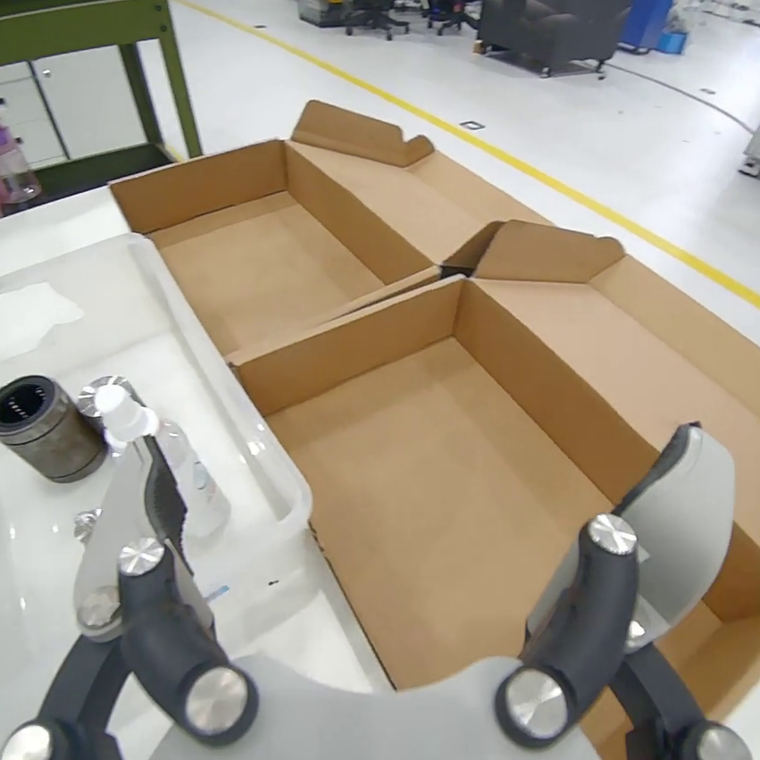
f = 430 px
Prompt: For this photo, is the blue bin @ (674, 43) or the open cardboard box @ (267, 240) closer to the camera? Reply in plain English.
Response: Of the open cardboard box @ (267, 240) and the blue bin @ (674, 43), the one nearer the lens is the open cardboard box.

